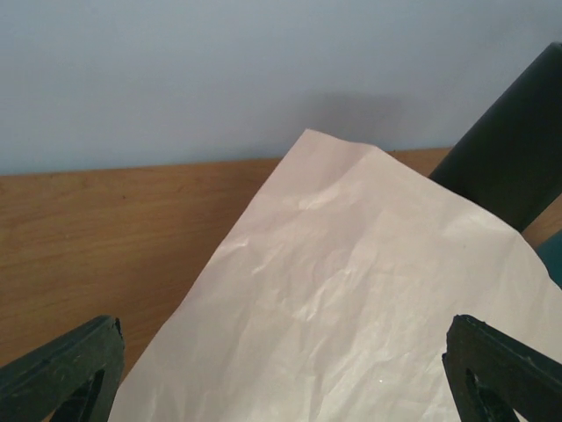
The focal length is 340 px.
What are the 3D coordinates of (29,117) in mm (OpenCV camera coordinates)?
(-204, -77, 278)

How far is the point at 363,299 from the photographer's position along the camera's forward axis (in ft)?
0.749

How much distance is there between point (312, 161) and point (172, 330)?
0.159 meters

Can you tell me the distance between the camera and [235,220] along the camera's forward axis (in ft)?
1.078

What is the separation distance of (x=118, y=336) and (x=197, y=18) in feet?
0.896

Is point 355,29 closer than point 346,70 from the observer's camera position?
Yes

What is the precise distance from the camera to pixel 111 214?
0.292 metres

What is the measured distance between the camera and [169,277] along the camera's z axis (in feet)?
0.868

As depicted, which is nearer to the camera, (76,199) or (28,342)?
(28,342)

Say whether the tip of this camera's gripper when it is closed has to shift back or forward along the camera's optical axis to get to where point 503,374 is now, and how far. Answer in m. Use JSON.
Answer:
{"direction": "back", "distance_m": 0.025}

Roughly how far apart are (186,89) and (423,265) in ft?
0.844

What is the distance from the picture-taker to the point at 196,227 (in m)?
0.308

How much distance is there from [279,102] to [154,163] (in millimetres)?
151

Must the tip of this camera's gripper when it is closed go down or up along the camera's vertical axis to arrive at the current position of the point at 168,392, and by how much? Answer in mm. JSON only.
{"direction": "down", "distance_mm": 54}

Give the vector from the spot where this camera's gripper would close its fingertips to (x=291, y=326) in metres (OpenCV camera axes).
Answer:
(0.007, 0.035, 0.115)

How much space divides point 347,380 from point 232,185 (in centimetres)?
22.4

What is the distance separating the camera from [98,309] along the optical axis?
0.757ft

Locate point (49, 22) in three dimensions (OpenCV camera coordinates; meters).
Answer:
(-0.162, -0.134, 0.241)

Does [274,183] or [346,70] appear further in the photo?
[346,70]

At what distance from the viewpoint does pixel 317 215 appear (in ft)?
0.810

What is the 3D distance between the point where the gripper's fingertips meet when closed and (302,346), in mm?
121

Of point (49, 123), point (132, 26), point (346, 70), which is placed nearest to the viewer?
point (132, 26)

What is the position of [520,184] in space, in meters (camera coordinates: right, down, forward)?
(0.184, -0.021, 0.259)

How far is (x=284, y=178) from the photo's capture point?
0.857 feet

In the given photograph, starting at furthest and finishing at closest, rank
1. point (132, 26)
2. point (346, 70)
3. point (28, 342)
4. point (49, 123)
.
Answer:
point (346, 70)
point (49, 123)
point (132, 26)
point (28, 342)

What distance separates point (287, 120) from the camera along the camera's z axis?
0.407m

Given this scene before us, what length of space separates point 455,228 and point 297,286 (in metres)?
0.137
